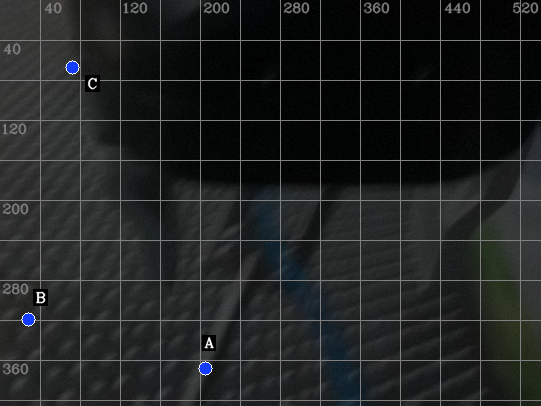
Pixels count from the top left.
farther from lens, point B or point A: Point B.
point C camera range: 630 mm.
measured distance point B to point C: 359 mm.
